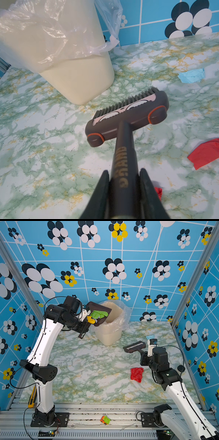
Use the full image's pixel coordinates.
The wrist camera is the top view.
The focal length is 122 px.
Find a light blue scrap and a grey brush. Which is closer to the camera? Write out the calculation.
Light blue scrap: pixel (192, 76), depth ≈ 35.7 cm
Grey brush: pixel (126, 113), depth ≈ 15.8 cm
Compare the depths: 15.8 < 35.7
Answer: grey brush
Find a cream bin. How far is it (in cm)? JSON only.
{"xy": [54, 47], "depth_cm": 23.3}
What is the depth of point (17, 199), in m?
0.31
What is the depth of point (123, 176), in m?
0.08
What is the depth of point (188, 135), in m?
0.29
